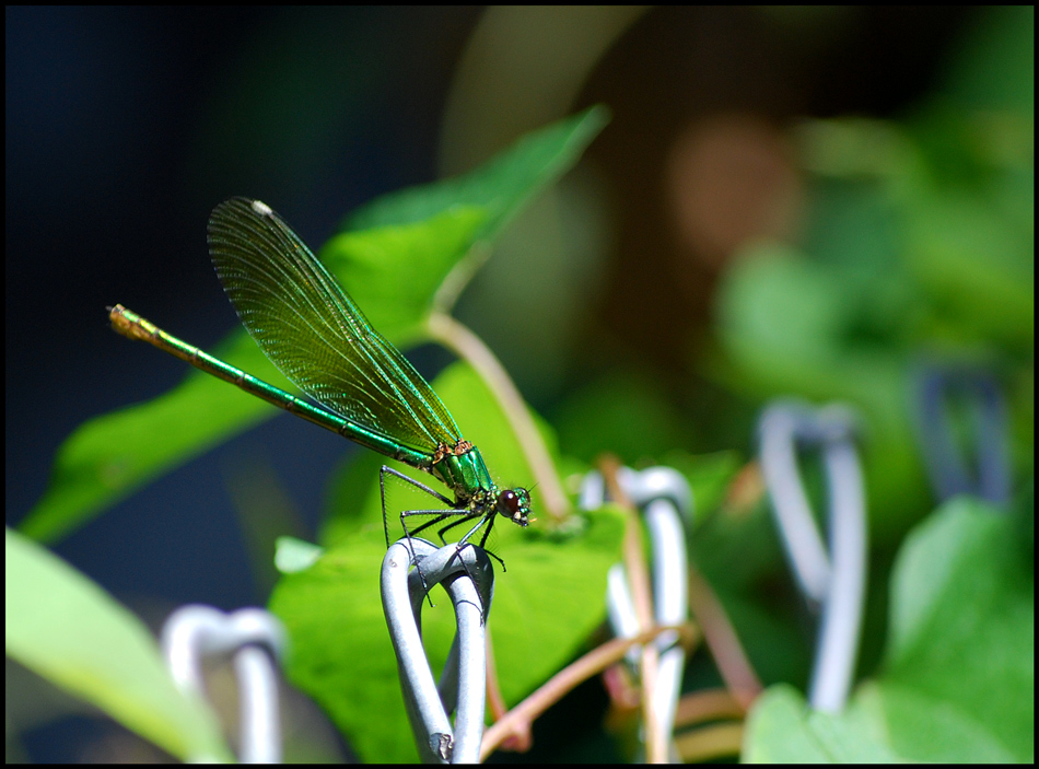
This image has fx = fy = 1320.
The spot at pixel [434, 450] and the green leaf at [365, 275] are 0.029 metres apart.
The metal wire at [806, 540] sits 0.159 metres from the camera.
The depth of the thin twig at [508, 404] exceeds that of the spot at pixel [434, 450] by 0.026 metres.
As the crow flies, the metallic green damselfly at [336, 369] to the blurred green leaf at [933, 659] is 0.076 metres.
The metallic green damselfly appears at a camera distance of 0.134 metres.
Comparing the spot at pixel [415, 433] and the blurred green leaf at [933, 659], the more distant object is the blurred green leaf at [933, 659].
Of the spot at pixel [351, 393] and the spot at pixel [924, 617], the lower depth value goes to the spot at pixel [351, 393].
